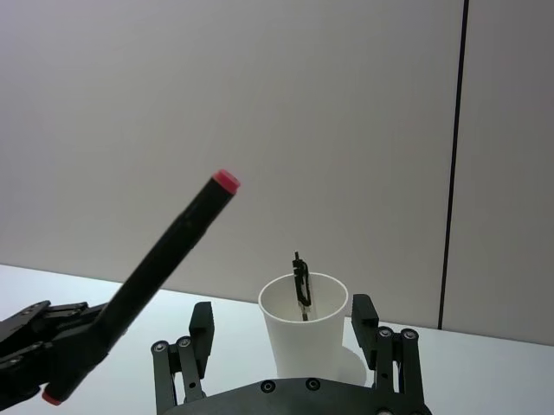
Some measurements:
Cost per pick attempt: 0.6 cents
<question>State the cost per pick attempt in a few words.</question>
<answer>0.6 cents</answer>
<question>How far is the cup at pixel 305,333 from me, looking through this camera?</question>
<answer>It's 29.9 centimetres away.</answer>
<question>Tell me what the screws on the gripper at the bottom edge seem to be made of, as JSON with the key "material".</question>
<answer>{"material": "metal"}</answer>
<question>Find the distance between the spot at pixel 54,193 and the camera.</question>
<answer>The camera is 60.3 centimetres from the spot at pixel 54,193.</answer>
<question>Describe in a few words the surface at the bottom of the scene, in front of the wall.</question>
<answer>A plain white tabletop</answer>
<question>Give the depth of the spot at pixel 409,173 relative to the camera.</question>
<answer>37.8 centimetres.</answer>
<question>Distance between the spot at pixel 248,217 and the cup at pixel 305,333 please</question>
<answer>Approximately 21.3 centimetres.</answer>
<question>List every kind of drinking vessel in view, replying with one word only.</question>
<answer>Cup</answer>
